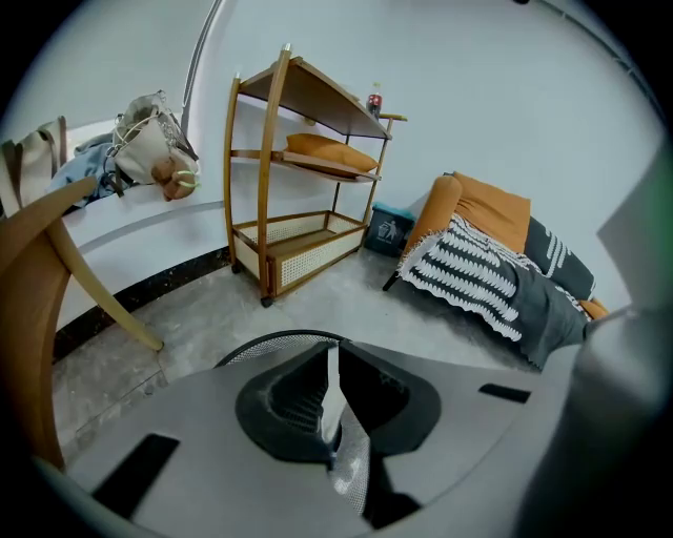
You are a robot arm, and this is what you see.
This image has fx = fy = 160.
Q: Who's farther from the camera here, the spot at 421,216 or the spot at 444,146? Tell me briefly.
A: Looks like the spot at 444,146.
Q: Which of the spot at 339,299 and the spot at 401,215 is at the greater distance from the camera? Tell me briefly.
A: It would be the spot at 401,215.
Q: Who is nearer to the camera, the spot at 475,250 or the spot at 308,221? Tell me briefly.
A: Should be the spot at 475,250.
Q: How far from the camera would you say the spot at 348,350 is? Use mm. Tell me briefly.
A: Close to 91 mm.
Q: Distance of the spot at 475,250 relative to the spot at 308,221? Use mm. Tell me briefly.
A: Somewhere around 818 mm.
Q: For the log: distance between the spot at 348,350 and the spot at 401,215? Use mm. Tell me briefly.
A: Roughly 976 mm.
